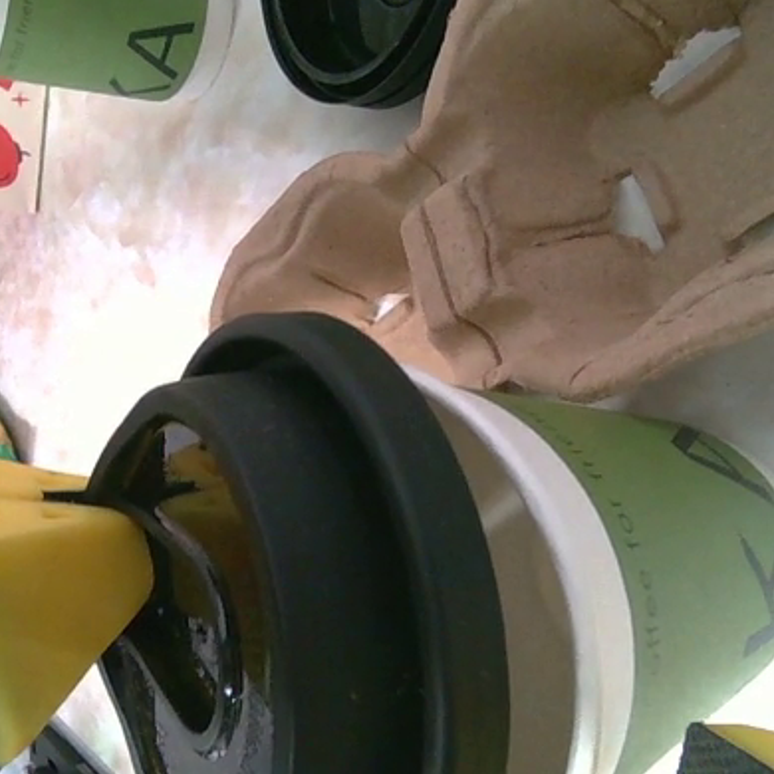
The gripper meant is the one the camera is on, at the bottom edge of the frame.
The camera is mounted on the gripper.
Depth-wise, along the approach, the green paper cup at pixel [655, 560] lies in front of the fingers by 22 mm.
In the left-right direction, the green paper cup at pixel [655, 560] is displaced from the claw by 49 mm to the right.
